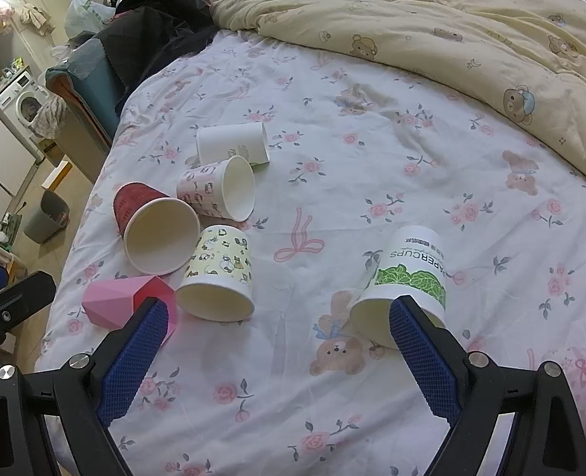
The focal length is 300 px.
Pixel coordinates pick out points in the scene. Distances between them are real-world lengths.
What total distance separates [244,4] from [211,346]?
0.897m

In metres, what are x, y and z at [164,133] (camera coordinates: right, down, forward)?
(-0.223, -0.180, 0.457)

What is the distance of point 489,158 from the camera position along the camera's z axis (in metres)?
0.280

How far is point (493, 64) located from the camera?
282mm

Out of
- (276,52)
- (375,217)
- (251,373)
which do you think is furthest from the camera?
(276,52)

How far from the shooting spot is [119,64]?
53.4cm

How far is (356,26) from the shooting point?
419 mm

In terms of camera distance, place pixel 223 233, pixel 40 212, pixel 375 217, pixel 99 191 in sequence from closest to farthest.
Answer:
1. pixel 223 233
2. pixel 375 217
3. pixel 99 191
4. pixel 40 212

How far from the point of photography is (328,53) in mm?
499

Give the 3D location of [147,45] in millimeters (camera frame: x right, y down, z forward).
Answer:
(-446, -591, 687)

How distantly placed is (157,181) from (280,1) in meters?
0.565

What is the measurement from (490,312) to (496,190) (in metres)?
0.137

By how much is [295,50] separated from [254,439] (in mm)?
663

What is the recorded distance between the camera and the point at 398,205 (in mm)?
292

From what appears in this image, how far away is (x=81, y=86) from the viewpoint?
1.416 ft

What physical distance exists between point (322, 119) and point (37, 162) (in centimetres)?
280.3

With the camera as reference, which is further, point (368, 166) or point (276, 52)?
point (276, 52)

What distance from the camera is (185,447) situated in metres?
0.190

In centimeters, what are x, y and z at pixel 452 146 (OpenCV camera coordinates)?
(19.2, -10.5, 30.4)

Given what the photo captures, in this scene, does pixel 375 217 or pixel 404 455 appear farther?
pixel 375 217

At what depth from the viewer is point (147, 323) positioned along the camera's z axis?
9.5cm

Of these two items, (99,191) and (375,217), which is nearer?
(375,217)

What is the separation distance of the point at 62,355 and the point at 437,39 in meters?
0.669
